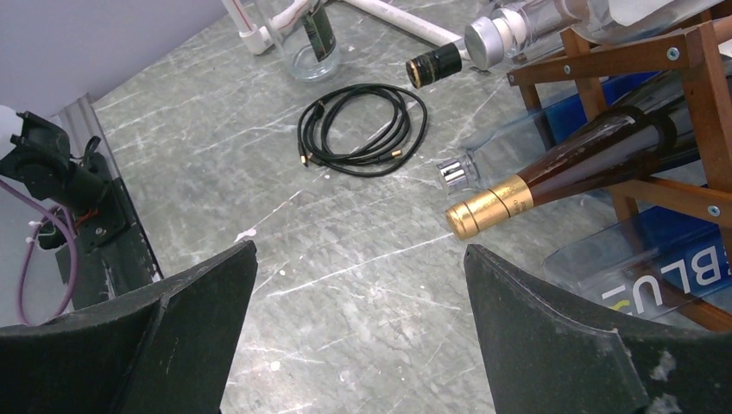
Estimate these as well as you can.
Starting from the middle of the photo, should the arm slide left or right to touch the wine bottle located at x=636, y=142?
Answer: Right
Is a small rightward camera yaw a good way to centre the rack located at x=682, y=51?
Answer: Yes
